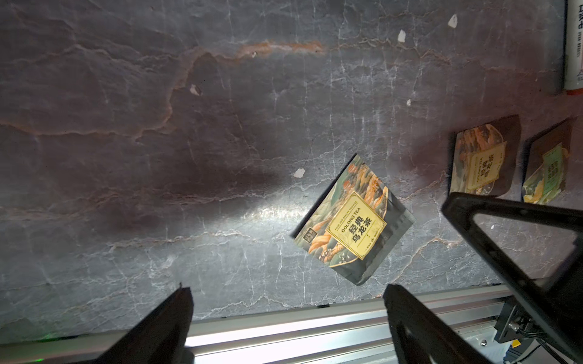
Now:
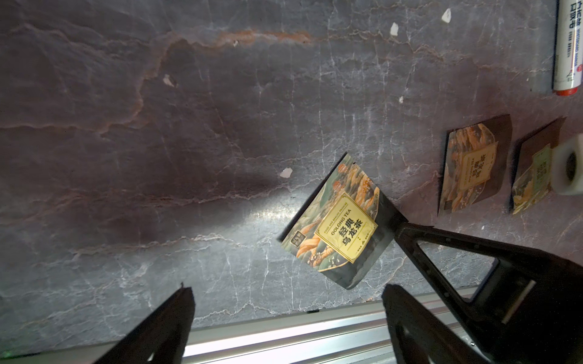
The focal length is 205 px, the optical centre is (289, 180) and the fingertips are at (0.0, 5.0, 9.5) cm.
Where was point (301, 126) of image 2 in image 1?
[314, 129]
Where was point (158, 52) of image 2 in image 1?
[185, 64]
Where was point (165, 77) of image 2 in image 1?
[191, 87]
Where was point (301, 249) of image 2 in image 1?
[313, 245]
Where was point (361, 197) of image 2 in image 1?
[370, 196]
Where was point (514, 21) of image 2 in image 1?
[521, 24]
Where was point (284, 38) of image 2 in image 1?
[298, 48]
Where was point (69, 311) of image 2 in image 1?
[105, 298]
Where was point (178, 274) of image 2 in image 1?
[200, 267]
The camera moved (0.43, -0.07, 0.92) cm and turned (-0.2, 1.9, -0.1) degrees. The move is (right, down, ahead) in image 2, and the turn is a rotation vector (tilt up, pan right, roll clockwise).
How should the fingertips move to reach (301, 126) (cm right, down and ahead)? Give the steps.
Same point in image 1: (314, 129)
Lens distortion: small
Corrected for the turn = (314, 129) rotated by (0.2, -1.9, 0.1) degrees = (307, 128)
Disparity in x = 307 − 301 = 6 px, too small to triangulate
Estimated depth ≈ 13.3 cm
Right of the camera ≈ 0.8 cm
Down from the camera ≈ -3.3 cm
Offset = (right, down, depth) − fingertips = (0.8, -3.3, 13.3) − (0.0, 5.0, 9.5) = (0.8, -8.3, 3.8) cm
Between the fingers? no
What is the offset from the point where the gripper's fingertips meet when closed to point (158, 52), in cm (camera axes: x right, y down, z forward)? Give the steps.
Same point in image 1: (185, 64)
Lens distortion: small
Corrected for the turn = (185, 64) rotated by (0.2, -1.9, 0.1) degrees = (176, 61)
Disparity in x = 176 − 158 = 18 px
Pixels from centre = 176 − 289 = -113 px
Depth = (focal length × move right − pixels from centre × move ahead) ÷ disparity = (205 × 0.43 − (-113) × 0.92) ÷ 18 = (88.15 − (-103.96)) ÷ 18 = 192.11 ÷ 18 = 10.7 cm
Right of the camera ≈ -6.9 cm
Down from the camera ≈ -6.3 cm
Offset = (right, down, depth) − fingertips = (-6.9, -6.3, 10.7) − (0.0, 5.0, 9.5) = (-6.9, -11.3, 1.2) cm
Between the fingers? no
